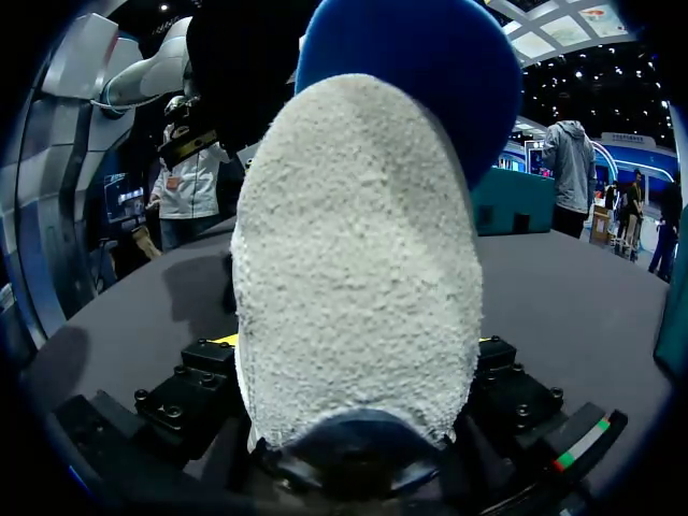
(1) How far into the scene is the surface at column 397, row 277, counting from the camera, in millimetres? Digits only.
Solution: 44
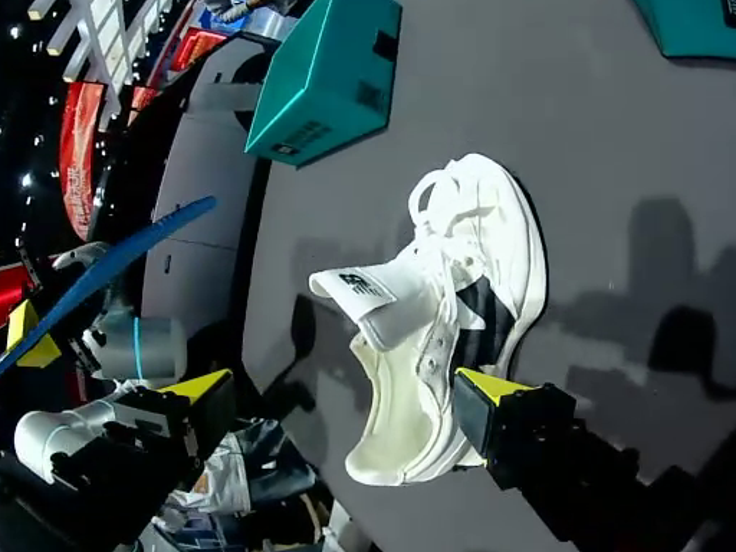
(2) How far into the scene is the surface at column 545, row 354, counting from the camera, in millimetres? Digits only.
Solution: 214
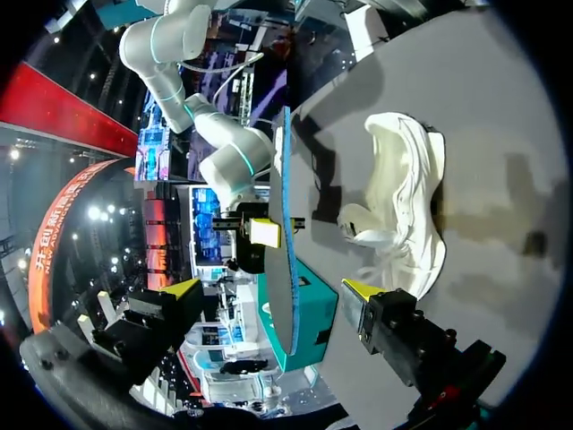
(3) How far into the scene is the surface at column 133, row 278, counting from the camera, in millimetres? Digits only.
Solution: 4392
